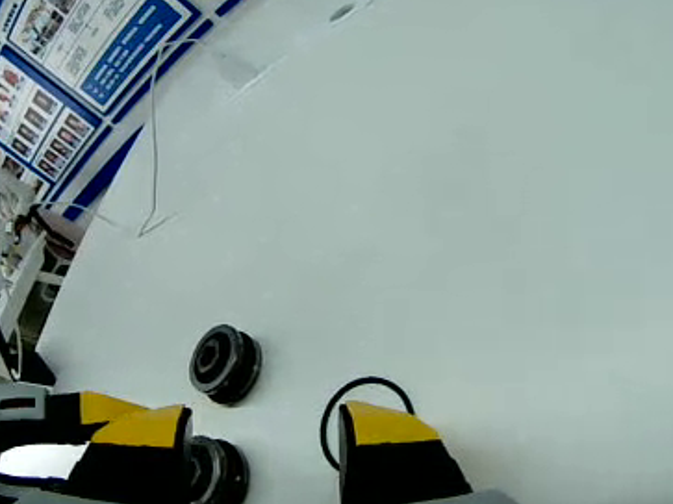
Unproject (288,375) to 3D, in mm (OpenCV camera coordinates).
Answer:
(-23, 63, 193)

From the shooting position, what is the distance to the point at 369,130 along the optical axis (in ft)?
0.871

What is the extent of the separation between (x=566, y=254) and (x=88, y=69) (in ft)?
9.657

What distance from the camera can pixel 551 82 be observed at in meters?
0.179

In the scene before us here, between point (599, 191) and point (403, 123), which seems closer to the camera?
point (599, 191)

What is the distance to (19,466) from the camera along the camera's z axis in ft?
1.153

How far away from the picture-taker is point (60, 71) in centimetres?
206.5

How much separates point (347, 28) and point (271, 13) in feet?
1.473

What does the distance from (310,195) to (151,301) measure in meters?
0.195

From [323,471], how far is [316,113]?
28.2 centimetres

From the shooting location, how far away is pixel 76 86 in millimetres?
2191

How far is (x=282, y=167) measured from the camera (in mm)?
316

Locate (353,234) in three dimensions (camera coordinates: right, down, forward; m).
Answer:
(0.010, -0.010, 0.221)

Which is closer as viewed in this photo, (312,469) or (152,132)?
(312,469)

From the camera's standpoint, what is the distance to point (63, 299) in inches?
23.60

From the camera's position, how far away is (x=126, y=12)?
1.820m

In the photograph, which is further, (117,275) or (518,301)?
(117,275)
